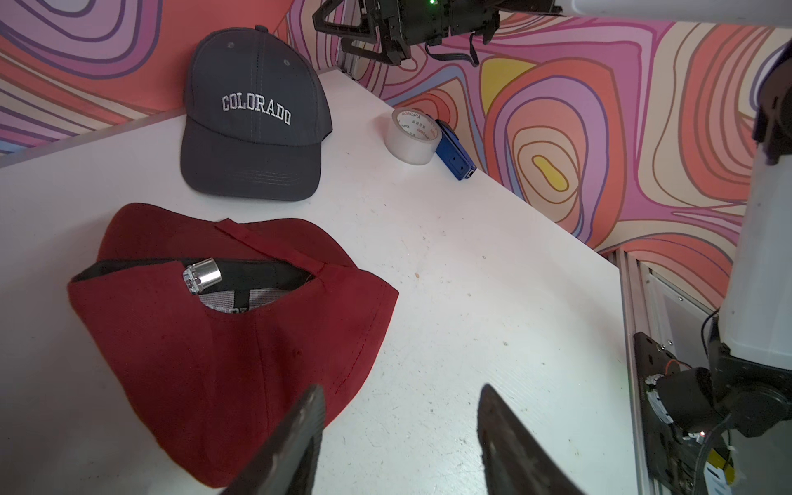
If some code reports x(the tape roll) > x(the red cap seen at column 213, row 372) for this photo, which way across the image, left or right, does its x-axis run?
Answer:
right
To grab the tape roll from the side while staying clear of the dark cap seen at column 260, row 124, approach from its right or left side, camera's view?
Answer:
right
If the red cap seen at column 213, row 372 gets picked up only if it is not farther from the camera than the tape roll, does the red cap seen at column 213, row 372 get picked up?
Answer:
yes
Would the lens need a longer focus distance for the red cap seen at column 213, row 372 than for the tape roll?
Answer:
no
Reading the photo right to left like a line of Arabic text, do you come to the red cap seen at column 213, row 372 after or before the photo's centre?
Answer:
after
